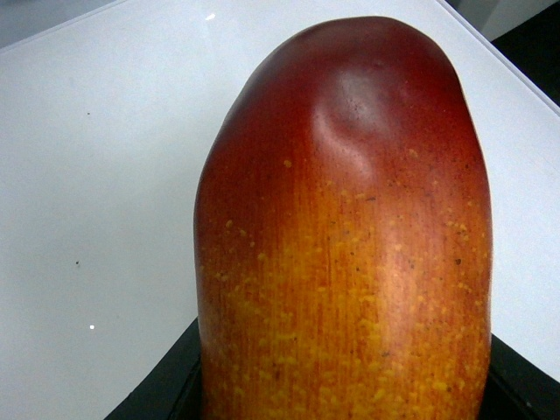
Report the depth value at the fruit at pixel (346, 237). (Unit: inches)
The fruit at pixel (346, 237) has a depth from the camera of 2.2 in.
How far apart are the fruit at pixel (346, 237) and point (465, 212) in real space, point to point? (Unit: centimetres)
Measured point to point, the fruit at pixel (346, 237) and point (465, 212) are 2.2 cm apart.
